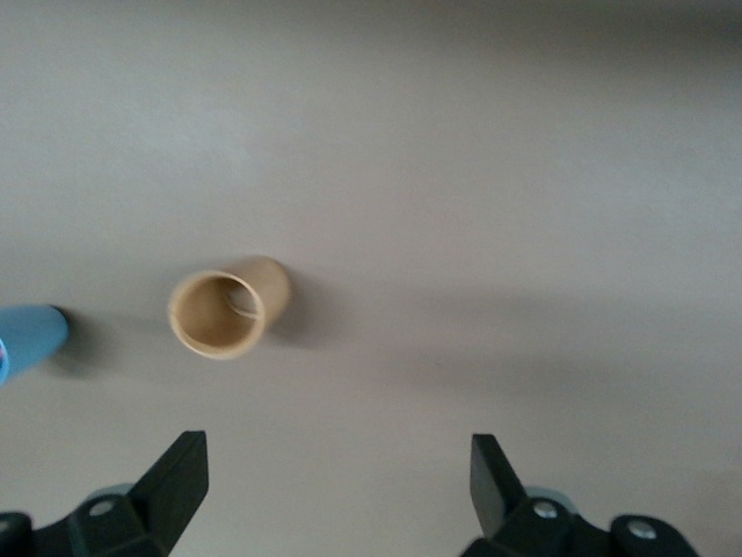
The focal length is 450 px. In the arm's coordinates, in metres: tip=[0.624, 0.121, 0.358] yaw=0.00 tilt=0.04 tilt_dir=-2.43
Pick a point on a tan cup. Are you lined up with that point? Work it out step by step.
Tan cup: pixel (223, 310)
Spot straight below the gripper: (370, 288)
Error right in the picture ≈ -0.158 m
Error up in the picture ≈ -0.017 m
Picture right, in the arm's axes = (cos(yaw), sin(yaw)) = (cos(0.00), sin(0.00)) = (1.000, 0.000)
Picture up, in the arm's axes = (-sin(yaw), cos(yaw)) = (0.000, 1.000)
Move = error right * picture right + error up * picture up = -0.158 * (1.000, 0.000) + (-0.017) * (0.000, 1.000) = (-0.158, -0.017) m
New position = tip + move = (0.624, 0.121) + (-0.158, -0.017) = (0.466, 0.104) m
Distance to move = sqrt((-0.158)^2 + (-0.017)^2) = 0.159 m
Lined up (within 0.02 m)? 0.159 >= 0.02, so no
